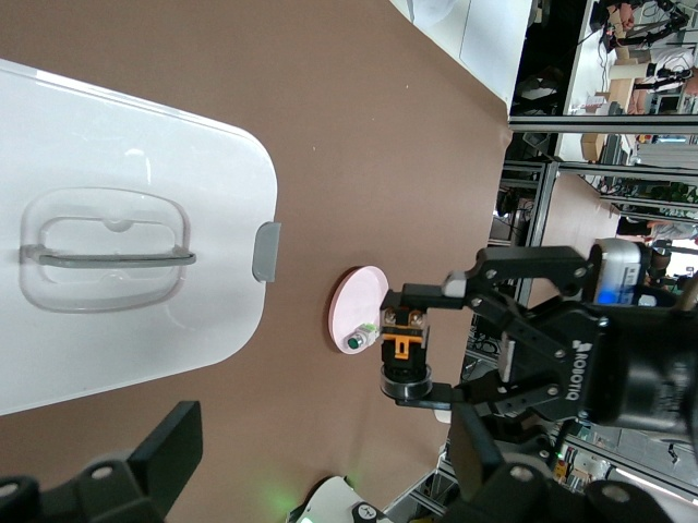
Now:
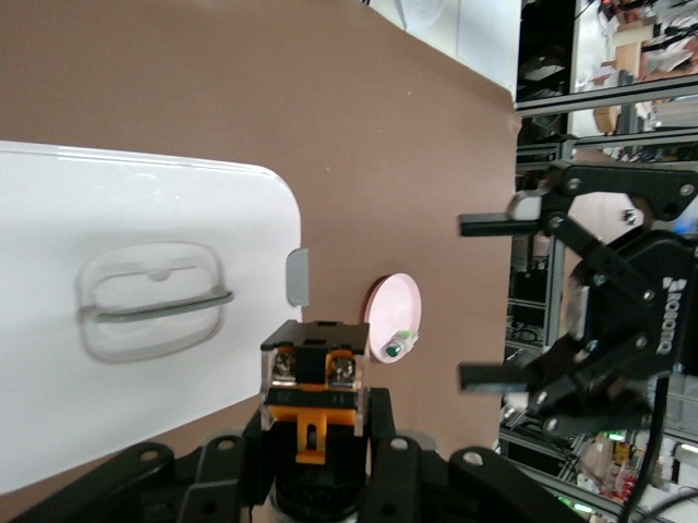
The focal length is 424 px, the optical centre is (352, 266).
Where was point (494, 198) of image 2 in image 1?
[475, 207]
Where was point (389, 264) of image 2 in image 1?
[364, 255]
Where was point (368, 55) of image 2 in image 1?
[371, 40]
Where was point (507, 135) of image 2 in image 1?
[497, 147]
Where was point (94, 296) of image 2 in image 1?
[41, 236]
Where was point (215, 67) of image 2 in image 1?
[210, 21]
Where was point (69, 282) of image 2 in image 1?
[13, 216]
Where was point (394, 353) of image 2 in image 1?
[355, 345]
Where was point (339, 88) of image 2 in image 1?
[337, 69]
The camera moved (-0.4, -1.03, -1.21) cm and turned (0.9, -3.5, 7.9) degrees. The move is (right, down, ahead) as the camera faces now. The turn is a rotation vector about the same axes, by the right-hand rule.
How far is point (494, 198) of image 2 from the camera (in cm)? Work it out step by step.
In image 1: (475, 207)
Lens distortion: small
Without the rotation = (475, 207) rotated by (-0.9, 3.5, -7.9) degrees = (494, 194)
Disparity in y = 194 − 198 = -4 px, too small to triangulate
Estimated depth ≈ 121.8 cm
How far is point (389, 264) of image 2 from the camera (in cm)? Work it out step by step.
In image 1: (364, 255)
Lens distortion: small
Without the rotation = (364, 255) rotated by (-0.9, 3.5, -7.9) degrees = (389, 258)
Disparity in y = 258 − 264 = -6 px, too small to triangulate
Estimated depth ≈ 85.9 cm
